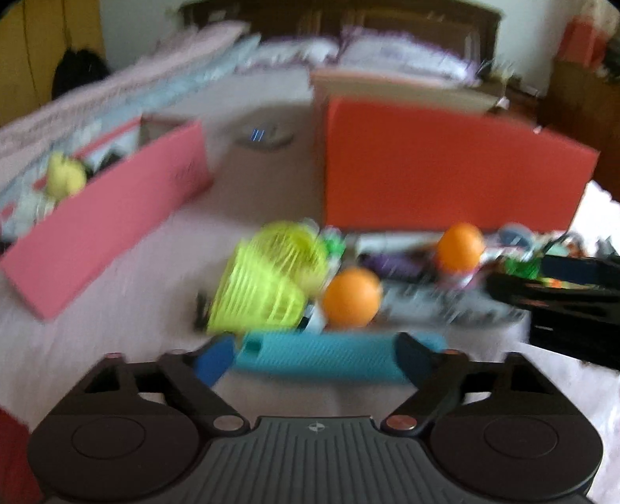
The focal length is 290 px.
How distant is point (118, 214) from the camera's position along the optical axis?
0.866 ft

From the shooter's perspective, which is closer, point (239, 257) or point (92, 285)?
point (239, 257)

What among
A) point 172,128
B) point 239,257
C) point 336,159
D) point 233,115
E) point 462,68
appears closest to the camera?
point 239,257

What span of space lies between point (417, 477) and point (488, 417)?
2.7 cm

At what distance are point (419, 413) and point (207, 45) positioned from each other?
160.6cm

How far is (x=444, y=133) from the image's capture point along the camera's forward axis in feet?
0.707

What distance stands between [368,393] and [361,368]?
19 millimetres

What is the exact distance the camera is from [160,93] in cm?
86.0

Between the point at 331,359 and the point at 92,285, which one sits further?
the point at 92,285

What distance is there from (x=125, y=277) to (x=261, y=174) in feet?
0.739

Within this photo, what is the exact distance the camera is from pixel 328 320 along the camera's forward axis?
0.695 ft

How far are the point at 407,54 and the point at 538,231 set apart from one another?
146.3cm

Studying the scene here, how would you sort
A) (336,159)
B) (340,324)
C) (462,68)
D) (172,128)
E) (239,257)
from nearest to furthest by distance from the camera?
(239,257), (340,324), (336,159), (172,128), (462,68)

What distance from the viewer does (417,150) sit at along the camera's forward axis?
227mm

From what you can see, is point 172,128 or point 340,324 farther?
point 172,128

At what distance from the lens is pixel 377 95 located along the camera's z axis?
1.333ft

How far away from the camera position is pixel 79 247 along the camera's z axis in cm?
23.3

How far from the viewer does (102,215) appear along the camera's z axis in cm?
24.6

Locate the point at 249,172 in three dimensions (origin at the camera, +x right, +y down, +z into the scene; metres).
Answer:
(-0.086, -0.112, 0.399)

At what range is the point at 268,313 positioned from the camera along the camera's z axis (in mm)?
186

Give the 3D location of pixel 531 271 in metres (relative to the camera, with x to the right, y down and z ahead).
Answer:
(0.207, 0.016, 0.218)

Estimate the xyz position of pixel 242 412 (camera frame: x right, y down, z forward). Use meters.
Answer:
(-0.045, 0.105, 0.169)

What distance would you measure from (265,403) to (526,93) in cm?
193.5
